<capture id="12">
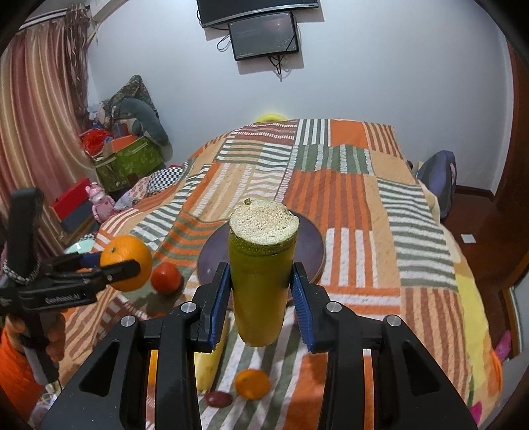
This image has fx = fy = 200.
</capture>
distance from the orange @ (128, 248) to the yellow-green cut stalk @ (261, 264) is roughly 17 cm
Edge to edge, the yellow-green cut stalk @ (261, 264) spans 3 cm.
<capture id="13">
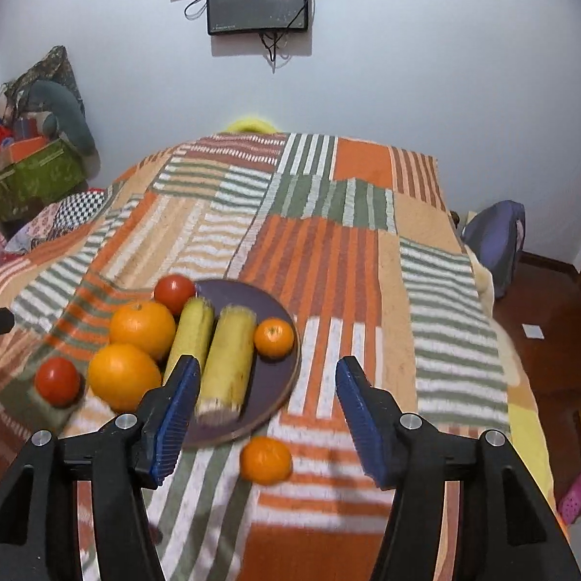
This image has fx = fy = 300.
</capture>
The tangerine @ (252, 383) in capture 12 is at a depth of 14 cm.
